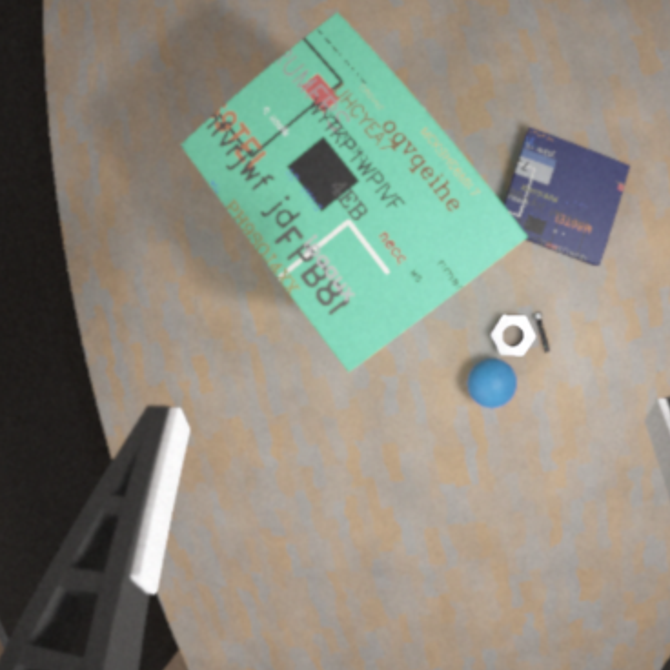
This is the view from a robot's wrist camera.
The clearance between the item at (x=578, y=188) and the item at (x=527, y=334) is 6.2 centimeters.
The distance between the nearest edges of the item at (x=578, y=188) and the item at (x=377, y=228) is 1.3 centimeters.
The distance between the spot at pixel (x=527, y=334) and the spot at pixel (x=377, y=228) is 25.1 centimeters.
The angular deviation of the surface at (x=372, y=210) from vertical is 90 degrees.
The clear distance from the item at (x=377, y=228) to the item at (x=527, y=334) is 4.9 centimeters.
